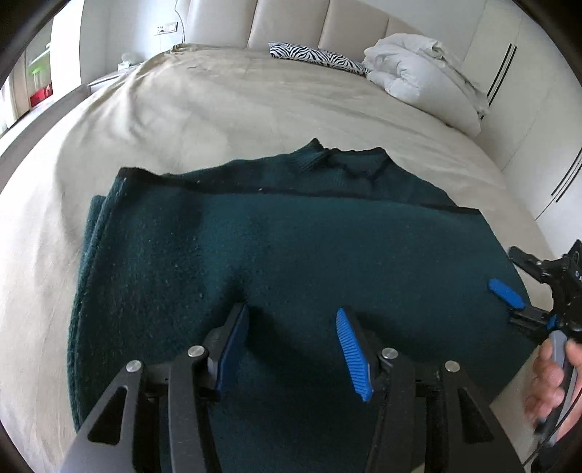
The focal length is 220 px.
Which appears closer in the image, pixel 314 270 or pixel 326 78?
pixel 314 270

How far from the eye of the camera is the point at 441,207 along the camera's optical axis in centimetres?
24.6

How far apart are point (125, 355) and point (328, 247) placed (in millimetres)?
149

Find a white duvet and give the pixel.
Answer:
(418, 73)

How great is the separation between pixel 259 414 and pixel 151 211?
149 millimetres

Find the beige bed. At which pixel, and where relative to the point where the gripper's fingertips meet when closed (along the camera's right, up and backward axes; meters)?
[218, 108], offset (-0.121, 0.272, -0.170)

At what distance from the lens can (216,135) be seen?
0.811ft

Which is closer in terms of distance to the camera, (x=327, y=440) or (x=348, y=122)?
(x=327, y=440)

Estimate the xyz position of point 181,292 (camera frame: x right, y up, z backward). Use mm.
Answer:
(-63, -23, -117)

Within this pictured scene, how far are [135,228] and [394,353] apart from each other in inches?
6.53

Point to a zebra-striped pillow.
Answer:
[316, 56]

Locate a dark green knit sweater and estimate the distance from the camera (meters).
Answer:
(276, 250), 0.145 meters

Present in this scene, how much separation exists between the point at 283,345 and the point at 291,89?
0.567 meters

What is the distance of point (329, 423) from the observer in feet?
0.327

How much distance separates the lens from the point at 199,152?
22.0cm

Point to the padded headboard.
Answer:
[291, 22]

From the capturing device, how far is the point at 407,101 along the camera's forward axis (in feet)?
2.501

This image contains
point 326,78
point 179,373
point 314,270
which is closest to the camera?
point 179,373

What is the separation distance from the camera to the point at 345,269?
0.153 m

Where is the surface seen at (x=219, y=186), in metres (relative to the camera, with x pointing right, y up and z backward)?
(-0.061, 0.056, -0.179)

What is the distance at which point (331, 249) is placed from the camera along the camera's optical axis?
158 mm

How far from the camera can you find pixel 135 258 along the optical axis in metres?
0.118
